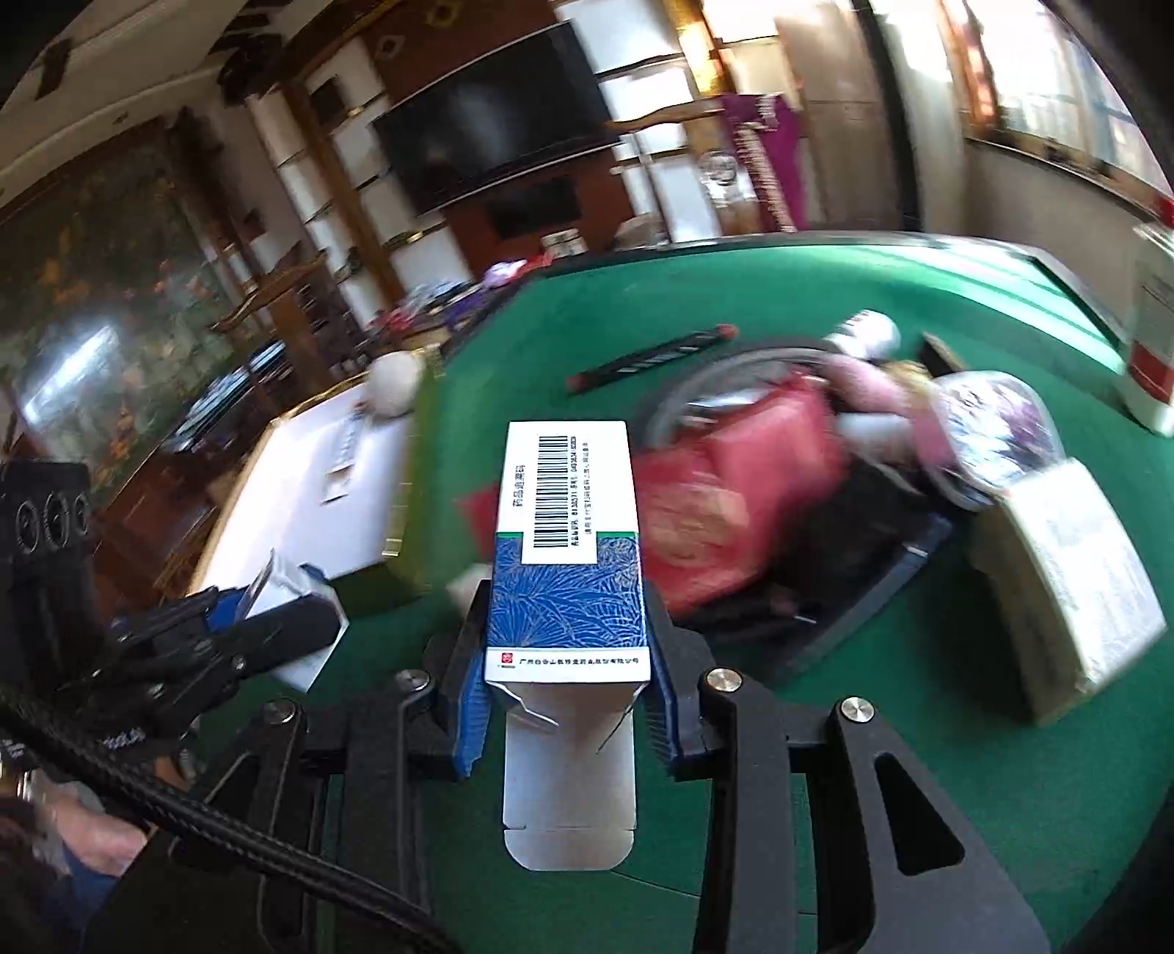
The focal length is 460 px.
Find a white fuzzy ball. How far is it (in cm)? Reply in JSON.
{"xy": [393, 376], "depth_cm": 41.6}
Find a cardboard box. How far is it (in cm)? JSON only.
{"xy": [569, 627], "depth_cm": 9.1}
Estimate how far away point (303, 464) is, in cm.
45.4
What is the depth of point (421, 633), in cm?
25.2
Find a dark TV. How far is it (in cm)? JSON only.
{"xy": [523, 107], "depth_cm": 153.3}
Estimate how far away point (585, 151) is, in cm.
164.8
